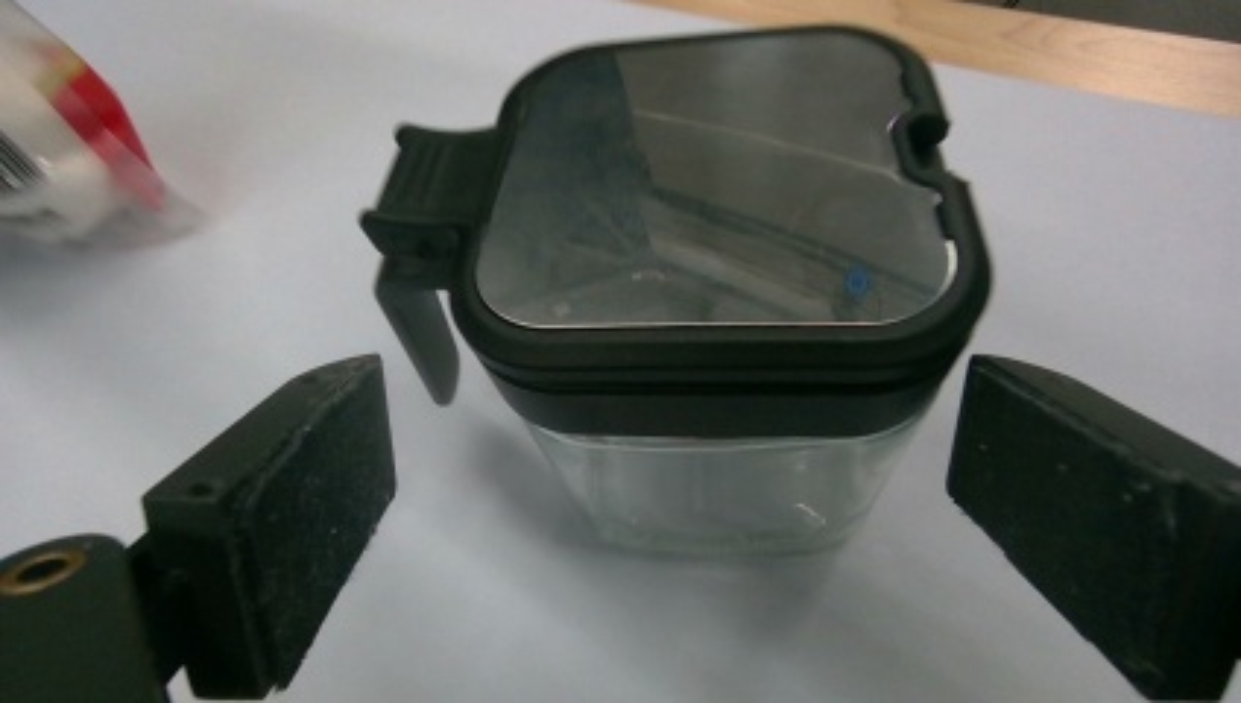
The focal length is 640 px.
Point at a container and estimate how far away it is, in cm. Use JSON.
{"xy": [695, 241], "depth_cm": 8.9}
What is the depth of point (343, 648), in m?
0.15
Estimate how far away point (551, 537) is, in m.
0.16
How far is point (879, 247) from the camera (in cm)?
8.4
